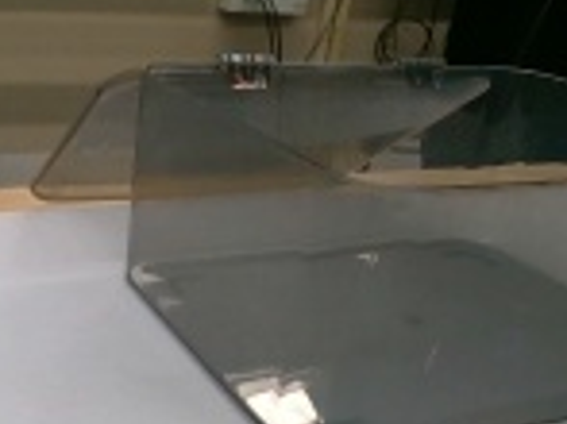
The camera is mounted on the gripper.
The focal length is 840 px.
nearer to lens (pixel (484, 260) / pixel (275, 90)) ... pixel (484, 260)
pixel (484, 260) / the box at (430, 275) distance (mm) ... 20
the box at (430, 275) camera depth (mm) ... 268
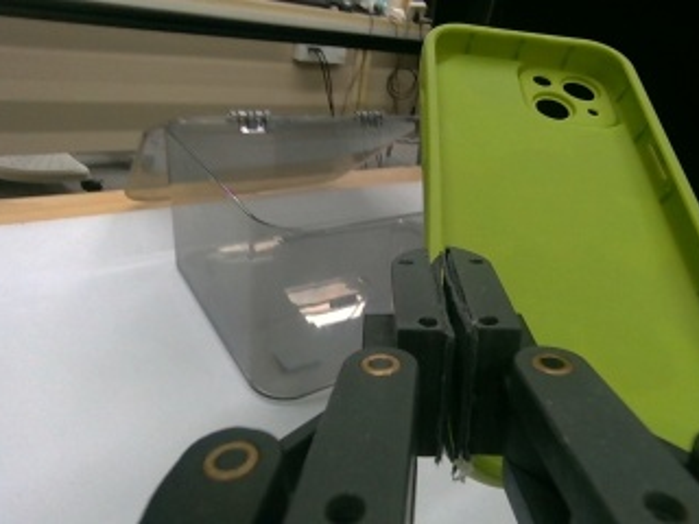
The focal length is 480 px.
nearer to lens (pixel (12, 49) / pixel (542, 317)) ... pixel (542, 317)
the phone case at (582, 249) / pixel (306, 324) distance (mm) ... 123
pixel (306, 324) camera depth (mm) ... 223
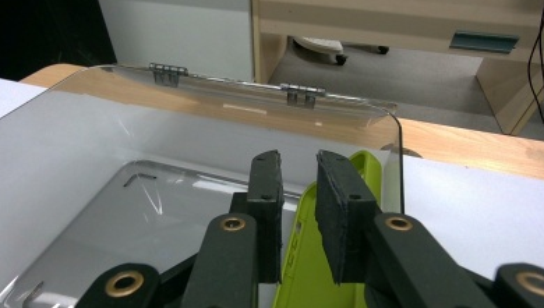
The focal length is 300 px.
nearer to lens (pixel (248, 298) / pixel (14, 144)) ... pixel (248, 298)
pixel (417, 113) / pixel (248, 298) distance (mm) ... 1592
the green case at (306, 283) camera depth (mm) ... 191
